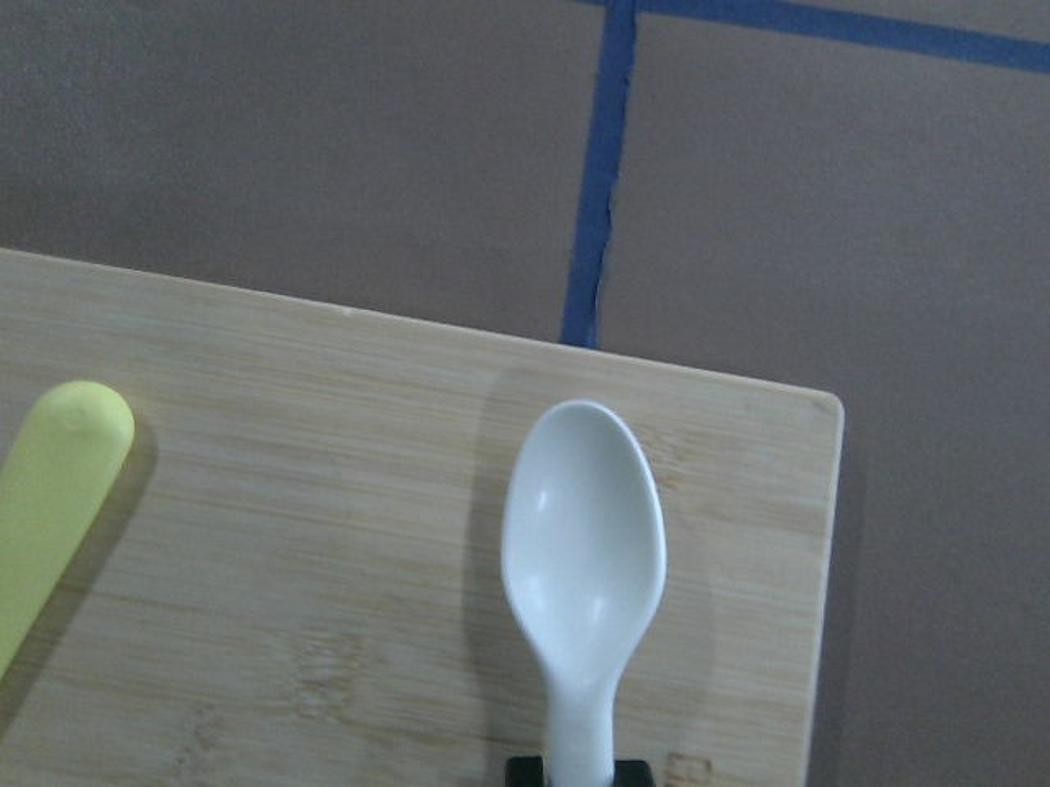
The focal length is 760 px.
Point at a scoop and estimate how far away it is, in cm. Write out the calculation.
Pixel: (583, 551)
Edges: (506, 593), (661, 593)
Apparent size = 661 - 506 = 155 px
True size ≈ 3.2 cm
Distance = focal length * true size / apparent size = 760 * 3.2 / 155 = 15.7 cm
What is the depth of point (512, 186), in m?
0.205
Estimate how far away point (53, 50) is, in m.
0.207
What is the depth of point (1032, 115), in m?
0.215
